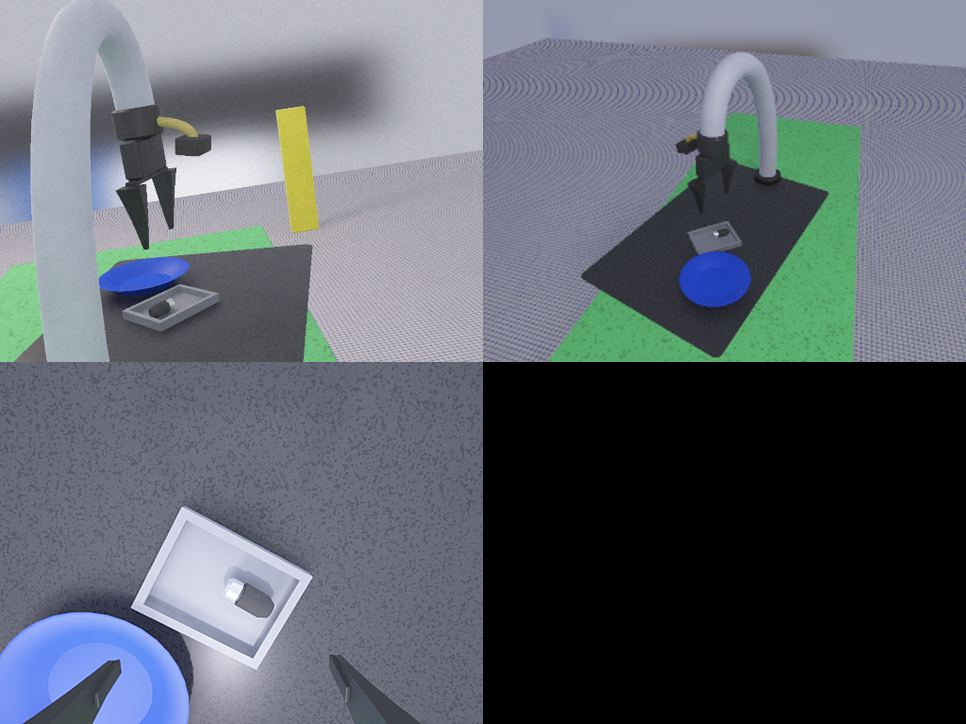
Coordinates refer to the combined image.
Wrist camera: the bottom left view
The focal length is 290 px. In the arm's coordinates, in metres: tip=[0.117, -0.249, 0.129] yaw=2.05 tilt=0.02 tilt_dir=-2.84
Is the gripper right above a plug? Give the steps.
Plug: pixel (248, 598)
Going straight down, the gripper lands at: (231, 591)
Error right in the picture ≈ 0.014 m
Error up in the picture ≈ -0.006 m
Picture right, in the arm's axes = (cos(yaw), sin(yaw)) = (cos(2.05), sin(2.05)) = (-0.461, 0.887)
Picture up, in the arm's axes = (-sin(yaw), cos(yaw)) = (-0.887, -0.461)
Move = error right · picture right + error up · picture up = 0.014 · (-0.461, 0.887) + (-0.006) · (-0.887, -0.461) = (-0.001, 0.015) m
New position = tip + move = (0.117, -0.249) + (-0.001, 0.015) = (0.116, -0.234) m
Length of the move = √((-0.001)² + 0.015²) = 0.015 m
Lined up (within 0.02 m)? 0.015 < 0.02, so yes
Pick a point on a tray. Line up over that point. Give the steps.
Tray: pixel (202, 582)
Going straight down, the gripper lands at: (231, 591)
Error right in the picture ≈ -0.025 m
Error up in the picture ≈ 0.002 m
Picture right, in the arm's axes = (cos(yaw), sin(yaw)) = (cos(2.05), sin(2.05)) = (-0.461, 0.887)
Picture up, in the arm's axes = (-sin(yaw), cos(yaw)) = (-0.887, -0.461)
Move = error right · picture right + error up · picture up = -0.025 · (-0.461, 0.887) + 0.002 · (-0.887, -0.461) = (0.010, -0.023) m
New position = tip + move = (0.117, -0.249) + (0.010, -0.023) = (0.127, -0.272) m
Length of the move = √(0.010² + (-0.023)²) = 0.025 m
Lined up already (within 0.02 m)? 0.025 ≥ 0.02, so no
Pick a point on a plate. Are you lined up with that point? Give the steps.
Plate: pixel (77, 654)
Going straight down, the gripper lands at: (231, 591)
Error right in the picture ≈ -0.137 m
Error up in the picture ≈ -0.060 m
Picture right, in the arm's axes = (cos(yaw), sin(yaw)) = (cos(2.05), sin(2.05)) = (-0.461, 0.887)
Picture up, in the arm's axes = (-sin(yaw), cos(yaw)) = (-0.887, -0.461)
Move = error right · picture right + error up · picture up = -0.137 · (-0.461, 0.887) + (-0.060) · (-0.887, -0.461) = (0.116, -0.094) m
New position = tip + move = (0.117, -0.249) + (0.116, -0.094) = (0.233, -0.343) m
Length of the move = √(0.116² + (-0.094)²) = 0.149 m
Lined up (within 0.02 m)? 0.149 ≥ 0.02, so no
